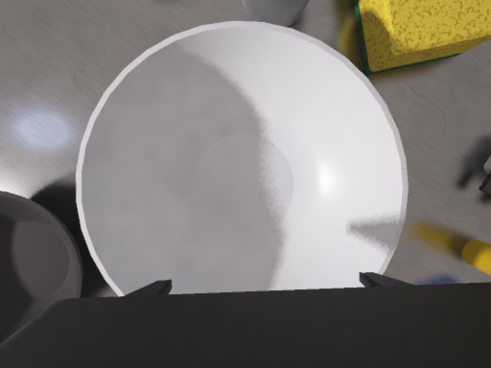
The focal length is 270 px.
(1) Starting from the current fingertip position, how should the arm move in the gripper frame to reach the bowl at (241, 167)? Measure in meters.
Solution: Roughly 0.01 m left, 0.05 m up and 0.08 m forward.
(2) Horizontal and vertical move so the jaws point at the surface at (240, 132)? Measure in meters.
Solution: Needs 0.01 m left and 0.08 m up to point at the surface at (240, 132).
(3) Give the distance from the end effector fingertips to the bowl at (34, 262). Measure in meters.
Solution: Looks like 0.19 m.
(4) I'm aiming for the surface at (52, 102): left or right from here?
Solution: It's left for the surface at (52, 102).
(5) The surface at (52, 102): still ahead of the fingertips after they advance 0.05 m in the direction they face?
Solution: Yes
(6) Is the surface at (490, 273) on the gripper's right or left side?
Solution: Right for the surface at (490, 273).
